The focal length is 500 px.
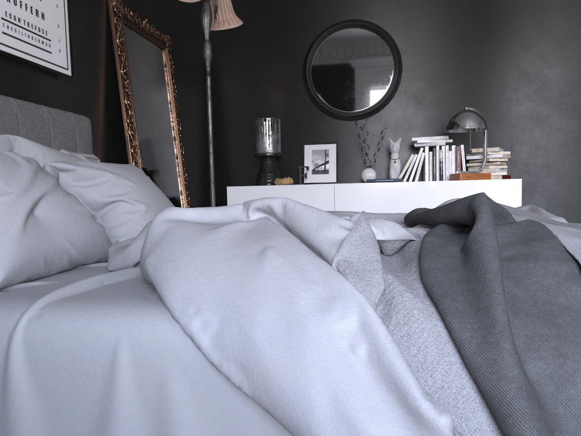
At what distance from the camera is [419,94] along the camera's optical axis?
465 centimetres

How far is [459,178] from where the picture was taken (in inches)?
158

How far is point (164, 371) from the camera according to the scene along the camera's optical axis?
109 cm

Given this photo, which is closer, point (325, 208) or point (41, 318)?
point (41, 318)

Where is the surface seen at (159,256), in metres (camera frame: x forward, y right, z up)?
(1.24, -0.32, -0.07)

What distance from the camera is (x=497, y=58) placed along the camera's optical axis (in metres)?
4.52

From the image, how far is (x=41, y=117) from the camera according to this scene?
2.49 metres

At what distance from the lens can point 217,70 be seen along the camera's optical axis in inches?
194

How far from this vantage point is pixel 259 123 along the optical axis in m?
4.62

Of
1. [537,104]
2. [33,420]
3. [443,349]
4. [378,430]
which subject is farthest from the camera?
[537,104]

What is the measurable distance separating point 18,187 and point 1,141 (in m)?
0.76

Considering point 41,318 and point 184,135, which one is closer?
point 41,318

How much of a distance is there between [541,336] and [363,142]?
13.1 ft

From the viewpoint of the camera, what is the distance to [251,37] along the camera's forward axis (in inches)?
191

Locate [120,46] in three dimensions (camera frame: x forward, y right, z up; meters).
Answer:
(3.46, -1.17, 1.25)

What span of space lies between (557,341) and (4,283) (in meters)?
1.31

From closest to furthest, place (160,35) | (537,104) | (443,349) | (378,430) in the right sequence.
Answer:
1. (378,430)
2. (443,349)
3. (160,35)
4. (537,104)

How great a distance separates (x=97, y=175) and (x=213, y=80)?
10.0 ft

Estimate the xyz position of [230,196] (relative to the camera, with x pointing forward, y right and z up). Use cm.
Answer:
(434, -52, 27)

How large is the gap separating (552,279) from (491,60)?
4.10 metres

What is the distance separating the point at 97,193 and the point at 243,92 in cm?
305

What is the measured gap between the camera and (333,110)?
4.73 meters

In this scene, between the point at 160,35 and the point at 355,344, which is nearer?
the point at 355,344
